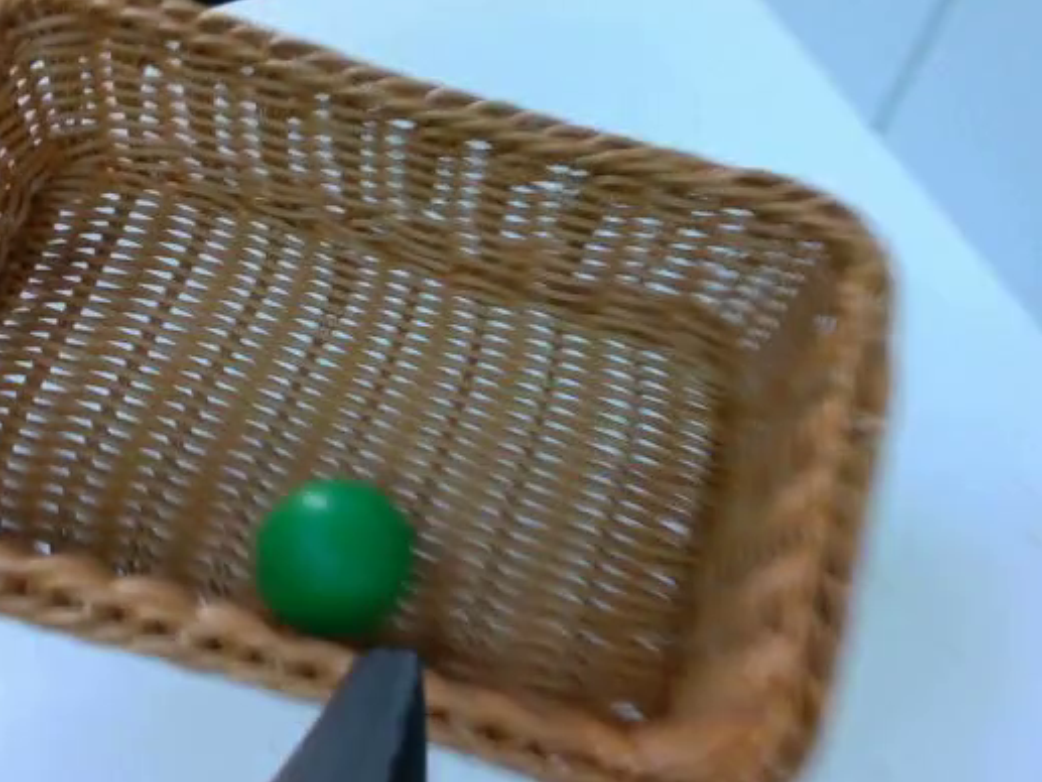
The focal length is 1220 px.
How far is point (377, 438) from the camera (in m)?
0.444
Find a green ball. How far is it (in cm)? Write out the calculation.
Location: (333, 553)
Edges: (254, 554), (411, 564)
Size in pixels = √((411 − 254)² + (564 − 554)²) = 157 px
Actual size ≈ 5.2 cm
Distance from the camera = focal length × actual size ÷ size in pixels = 1220 × 5.2 ÷ 157 = 40.4 cm
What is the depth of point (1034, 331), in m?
0.568
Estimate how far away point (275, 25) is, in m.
0.629
